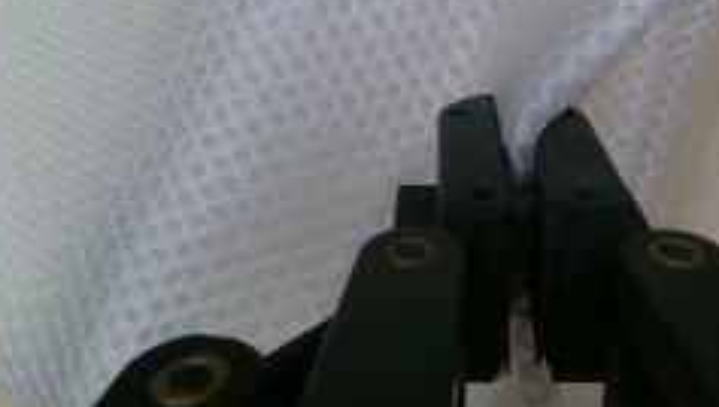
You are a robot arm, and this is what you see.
Is the white cloth near (195, 16) in front of the spot at (207, 390), as seen from the camera? Answer yes or no. No.
Is the spot at (392, 129) in front of the spot at (71, 113), as seen from the camera? Answer yes or no. Yes.
Is the spot at (147, 80) in front of the spot at (611, 308), as seen from the camera? Answer yes or no. No.
What is the distance between the camera and the spot at (144, 259) (cm)? Reply in plain English. 13.8 centimetres or so.
What's the camera depth reading for the spot at (65, 402) (cm)? Reply in plain English. Its depth is about 13.9 centimetres.
